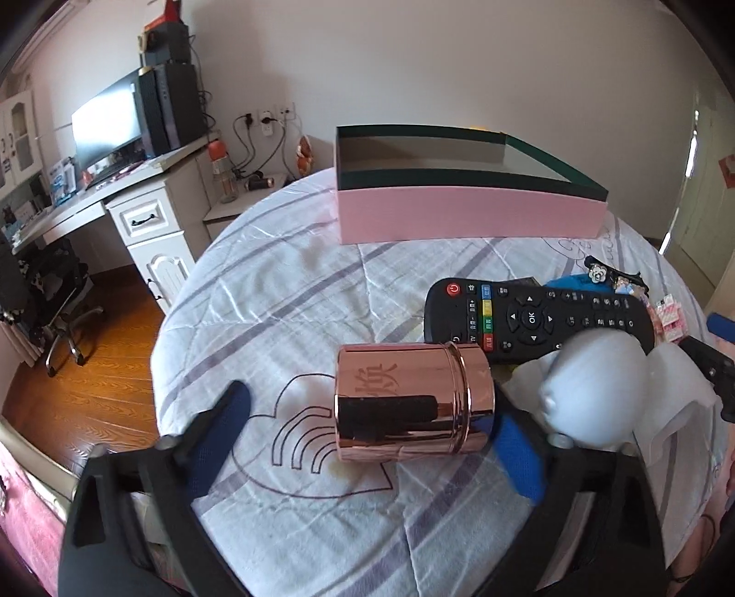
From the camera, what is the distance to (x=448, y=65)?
914 millimetres

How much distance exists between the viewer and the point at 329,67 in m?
0.91

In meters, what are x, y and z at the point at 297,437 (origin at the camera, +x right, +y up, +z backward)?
(-0.027, -0.058, -0.109)

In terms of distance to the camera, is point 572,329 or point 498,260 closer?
point 572,329

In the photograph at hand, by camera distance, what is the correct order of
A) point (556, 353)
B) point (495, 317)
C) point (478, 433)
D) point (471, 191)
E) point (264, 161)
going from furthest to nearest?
point (264, 161)
point (471, 191)
point (495, 317)
point (556, 353)
point (478, 433)

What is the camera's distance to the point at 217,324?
0.516ft

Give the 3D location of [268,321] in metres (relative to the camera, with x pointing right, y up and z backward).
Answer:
(-0.054, -0.011, -0.158)

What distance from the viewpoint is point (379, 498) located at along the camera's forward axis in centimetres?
8.9

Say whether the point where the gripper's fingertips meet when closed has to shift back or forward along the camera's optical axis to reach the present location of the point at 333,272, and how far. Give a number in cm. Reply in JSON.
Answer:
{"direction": "forward", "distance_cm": 6.0}

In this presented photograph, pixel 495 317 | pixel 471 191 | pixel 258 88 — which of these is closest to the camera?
pixel 495 317

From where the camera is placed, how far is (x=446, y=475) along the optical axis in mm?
94

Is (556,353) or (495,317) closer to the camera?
(556,353)

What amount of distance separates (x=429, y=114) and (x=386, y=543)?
143.8cm

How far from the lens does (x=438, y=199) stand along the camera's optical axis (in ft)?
0.66

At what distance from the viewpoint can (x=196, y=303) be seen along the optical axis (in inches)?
6.79

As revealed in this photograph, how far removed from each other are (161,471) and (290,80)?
136.8 cm

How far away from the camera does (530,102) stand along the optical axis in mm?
1007

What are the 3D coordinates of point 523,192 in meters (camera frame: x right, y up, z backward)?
(0.137, 0.093, -0.197)

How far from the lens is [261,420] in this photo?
115 mm

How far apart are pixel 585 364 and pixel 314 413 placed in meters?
0.11

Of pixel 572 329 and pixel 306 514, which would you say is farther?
pixel 572 329

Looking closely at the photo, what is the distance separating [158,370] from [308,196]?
0.23 metres

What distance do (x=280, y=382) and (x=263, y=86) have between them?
1335mm

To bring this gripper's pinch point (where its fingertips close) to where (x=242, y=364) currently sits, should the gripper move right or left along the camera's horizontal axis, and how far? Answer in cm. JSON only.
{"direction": "left", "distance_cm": 6.2}

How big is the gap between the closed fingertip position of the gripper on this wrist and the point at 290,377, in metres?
0.03

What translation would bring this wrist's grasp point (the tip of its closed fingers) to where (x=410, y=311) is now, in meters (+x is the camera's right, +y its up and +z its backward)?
(0.029, 0.030, -0.032)

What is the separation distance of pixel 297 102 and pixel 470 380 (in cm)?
133.7
